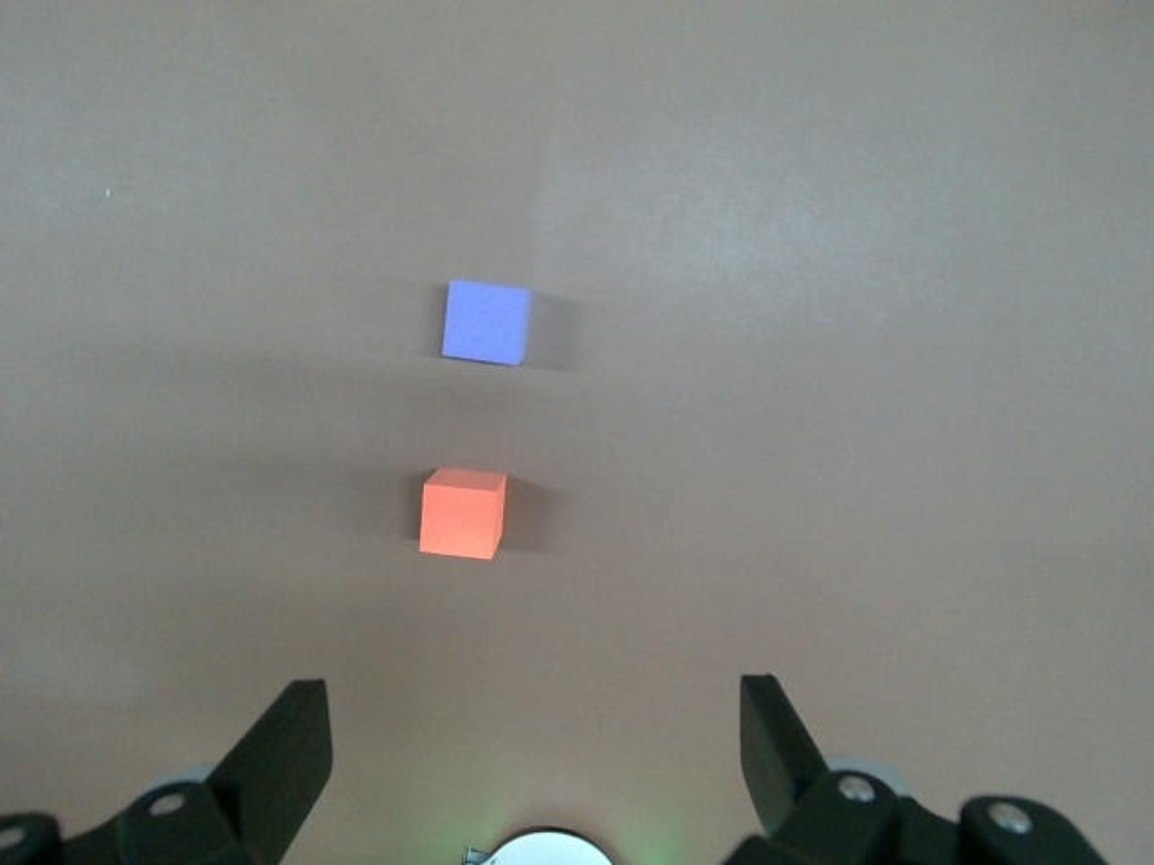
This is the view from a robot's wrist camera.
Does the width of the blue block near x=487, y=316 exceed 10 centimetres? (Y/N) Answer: N.
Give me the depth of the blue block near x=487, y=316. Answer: Looks like 548 millimetres.
